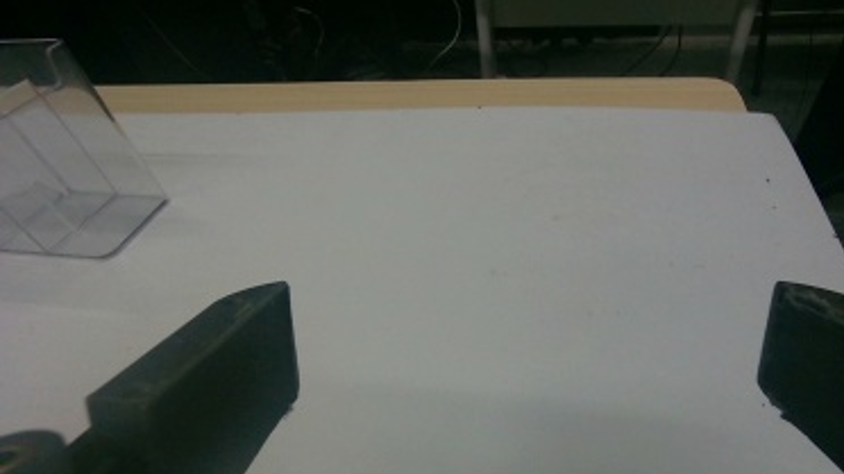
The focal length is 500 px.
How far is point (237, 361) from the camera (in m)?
0.07
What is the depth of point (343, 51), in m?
1.88
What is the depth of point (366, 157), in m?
0.34
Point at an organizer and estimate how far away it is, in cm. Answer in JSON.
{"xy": [62, 168], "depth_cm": 26.3}
